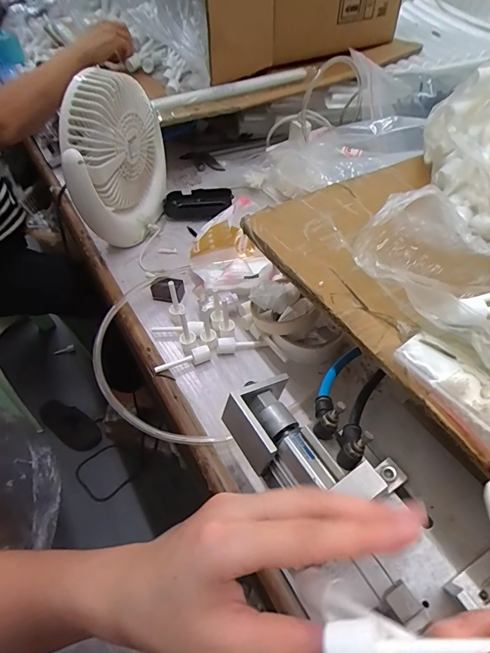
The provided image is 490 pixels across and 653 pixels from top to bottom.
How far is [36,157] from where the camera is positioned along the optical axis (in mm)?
766

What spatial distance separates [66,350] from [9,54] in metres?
0.914

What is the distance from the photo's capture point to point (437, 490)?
0.288m

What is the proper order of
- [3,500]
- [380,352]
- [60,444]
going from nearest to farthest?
[380,352] → [3,500] → [60,444]

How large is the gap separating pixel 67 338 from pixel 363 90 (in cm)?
119.3

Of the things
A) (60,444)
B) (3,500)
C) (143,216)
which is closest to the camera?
(143,216)

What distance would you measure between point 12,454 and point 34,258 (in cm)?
44.4

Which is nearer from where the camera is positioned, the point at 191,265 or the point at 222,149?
the point at 191,265

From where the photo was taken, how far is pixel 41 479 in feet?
2.244

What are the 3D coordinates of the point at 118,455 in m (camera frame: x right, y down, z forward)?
(-0.367, 0.376, 1.105)

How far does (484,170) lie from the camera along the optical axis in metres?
0.325

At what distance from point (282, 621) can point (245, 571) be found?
0.030 meters

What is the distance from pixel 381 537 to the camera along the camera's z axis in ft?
0.530

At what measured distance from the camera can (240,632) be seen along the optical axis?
16.4 centimetres

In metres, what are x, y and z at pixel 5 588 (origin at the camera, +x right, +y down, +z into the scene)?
(-0.159, 0.174, 0.252)

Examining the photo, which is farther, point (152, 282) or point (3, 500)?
point (3, 500)

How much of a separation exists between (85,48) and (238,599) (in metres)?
0.746

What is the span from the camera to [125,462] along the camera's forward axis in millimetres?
1094

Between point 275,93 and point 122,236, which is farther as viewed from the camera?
point 275,93

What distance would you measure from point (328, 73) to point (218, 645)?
2.760 feet

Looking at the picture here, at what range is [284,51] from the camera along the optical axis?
722 millimetres

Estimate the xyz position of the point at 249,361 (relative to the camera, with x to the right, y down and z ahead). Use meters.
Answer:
(0.006, 0.041, 0.445)

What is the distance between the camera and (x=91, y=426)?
113.9cm
